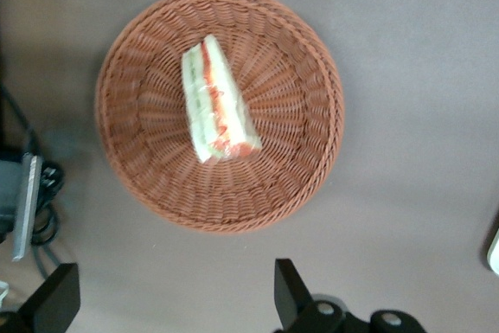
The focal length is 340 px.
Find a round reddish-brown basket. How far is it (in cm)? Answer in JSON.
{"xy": [284, 70], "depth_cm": 40.8}
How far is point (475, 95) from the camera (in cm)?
40.6
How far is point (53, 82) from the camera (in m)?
0.453
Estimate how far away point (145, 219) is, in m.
0.500
